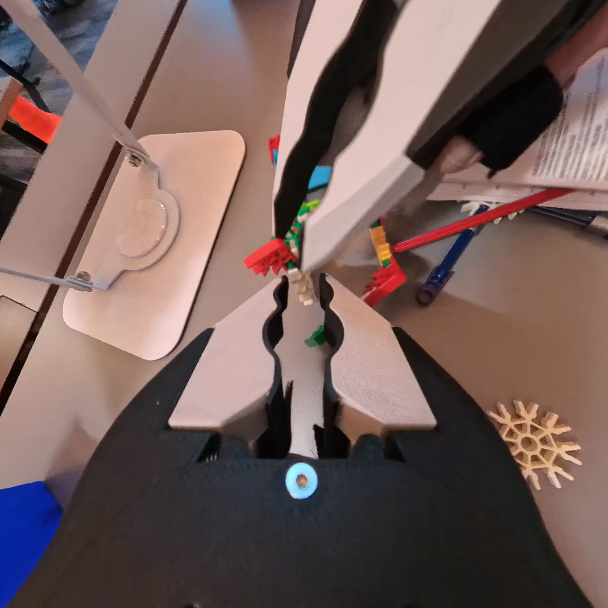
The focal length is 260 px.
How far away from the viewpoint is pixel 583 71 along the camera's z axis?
0.434 feet

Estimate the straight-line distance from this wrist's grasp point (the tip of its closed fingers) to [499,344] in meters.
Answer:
0.114

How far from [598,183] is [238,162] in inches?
9.52

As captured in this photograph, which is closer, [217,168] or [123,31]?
[217,168]

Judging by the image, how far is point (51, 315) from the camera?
0.918 feet

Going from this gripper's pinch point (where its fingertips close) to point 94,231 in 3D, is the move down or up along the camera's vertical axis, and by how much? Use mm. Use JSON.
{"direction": "up", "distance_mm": 65}

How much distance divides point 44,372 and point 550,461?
1.334ft

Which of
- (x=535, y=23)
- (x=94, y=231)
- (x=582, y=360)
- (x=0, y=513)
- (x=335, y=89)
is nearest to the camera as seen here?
(x=535, y=23)

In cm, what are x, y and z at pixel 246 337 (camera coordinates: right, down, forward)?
(-2.0, 1.2, 9.0)

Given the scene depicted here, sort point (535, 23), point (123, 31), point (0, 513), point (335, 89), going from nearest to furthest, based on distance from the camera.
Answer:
point (535, 23), point (335, 89), point (0, 513), point (123, 31)

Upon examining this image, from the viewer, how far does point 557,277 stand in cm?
13.8

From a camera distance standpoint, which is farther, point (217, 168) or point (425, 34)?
point (217, 168)

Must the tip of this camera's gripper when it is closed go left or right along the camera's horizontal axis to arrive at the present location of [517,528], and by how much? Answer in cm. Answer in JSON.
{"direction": "right", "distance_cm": 3.9}

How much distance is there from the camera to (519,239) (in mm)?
148

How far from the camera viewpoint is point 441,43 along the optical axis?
0.064 metres

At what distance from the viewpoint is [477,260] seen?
0.153 meters

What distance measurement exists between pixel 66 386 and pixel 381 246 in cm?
31.3

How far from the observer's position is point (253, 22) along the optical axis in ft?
0.916

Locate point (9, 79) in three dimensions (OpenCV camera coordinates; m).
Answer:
(-1.184, -0.900, 1.024)

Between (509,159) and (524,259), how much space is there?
84mm

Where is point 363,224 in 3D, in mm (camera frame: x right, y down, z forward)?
(23, -31, 99)

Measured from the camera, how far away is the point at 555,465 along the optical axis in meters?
0.120

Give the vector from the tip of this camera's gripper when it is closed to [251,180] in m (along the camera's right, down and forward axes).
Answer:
(-0.047, -0.095, 0.077)

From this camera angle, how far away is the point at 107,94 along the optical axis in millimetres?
353

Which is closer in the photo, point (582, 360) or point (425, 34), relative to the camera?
point (425, 34)

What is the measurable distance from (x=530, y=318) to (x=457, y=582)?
0.477ft

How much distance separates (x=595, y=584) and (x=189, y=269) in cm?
29.4
